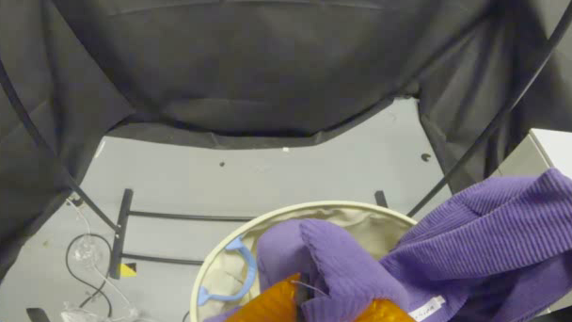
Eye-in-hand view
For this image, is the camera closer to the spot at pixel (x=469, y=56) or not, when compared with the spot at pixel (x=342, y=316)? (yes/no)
No.
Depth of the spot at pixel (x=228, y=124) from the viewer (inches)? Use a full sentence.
The camera depth at the spot at pixel (x=228, y=124) is 40.4 inches.
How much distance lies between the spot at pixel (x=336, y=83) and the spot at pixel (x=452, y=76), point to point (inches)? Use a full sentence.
Going straight from the spot at pixel (x=336, y=83) to the spot at pixel (x=452, y=76) covers 21.9 inches.
